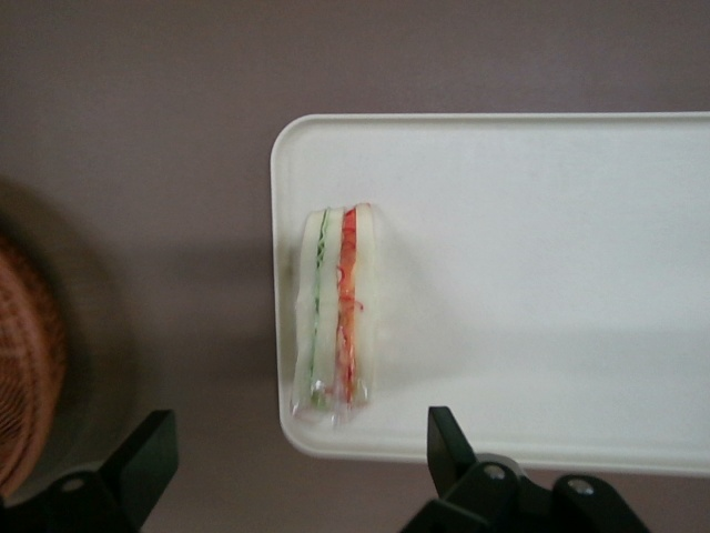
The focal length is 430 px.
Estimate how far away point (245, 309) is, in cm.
35.0
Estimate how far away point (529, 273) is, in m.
0.323
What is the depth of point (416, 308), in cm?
33.6
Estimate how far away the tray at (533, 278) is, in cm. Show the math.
True size ≈ 26.5 cm
Edges: (490, 114), (490, 452)
Size in pixels = 452 − 114 = 338 px
Distance from the camera = focal length × true size / size in pixels = 430 × 26.5 / 338 = 33.7 cm
